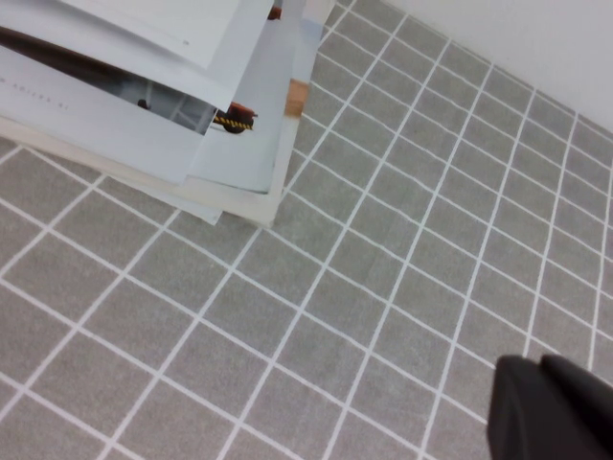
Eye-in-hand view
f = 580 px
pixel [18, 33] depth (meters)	0.36
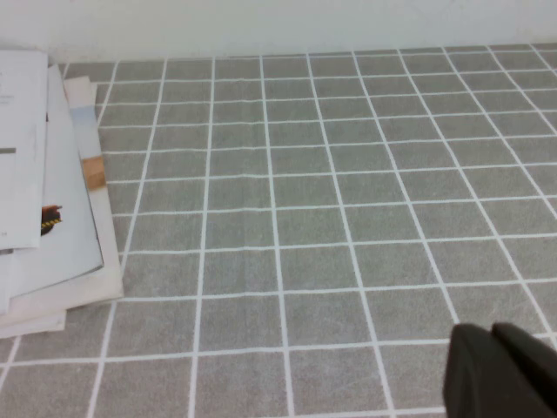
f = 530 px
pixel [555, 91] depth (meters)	0.48
